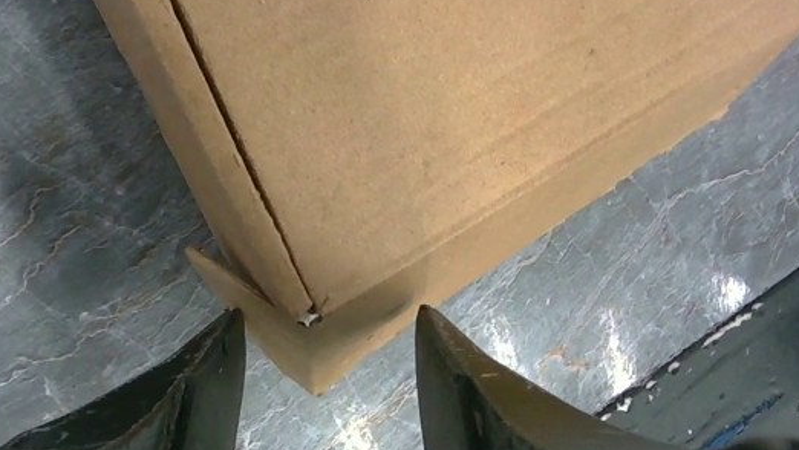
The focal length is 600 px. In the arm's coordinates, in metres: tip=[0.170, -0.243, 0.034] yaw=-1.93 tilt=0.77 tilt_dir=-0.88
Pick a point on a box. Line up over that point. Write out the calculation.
Box: pixel (397, 75)
Spot straight below the gripper: (327, 327)
Offset right in the picture ~ 0.003 m
Offset up in the picture ~ 0.059 m
Picture right, in the arm's axes = (cos(yaw), sin(yaw)) = (cos(-1.93), sin(-1.93)) = (-0.352, -0.936)
Picture up, in the arm's axes = (-sin(yaw), cos(yaw)) = (0.936, -0.352)
Move = offset right * picture right + offset up * picture up = 0.003 * (-0.352, -0.936) + 0.059 * (0.936, -0.352) = (0.054, -0.024) m
Target = tip + move = (0.170, -0.243) + (0.054, -0.024) = (0.224, -0.267) m
Length of the move = sqrt(0.054**2 + (-0.024)**2) = 0.059 m
Lined up already (within 0.02 m)? 0.059 >= 0.02, so no
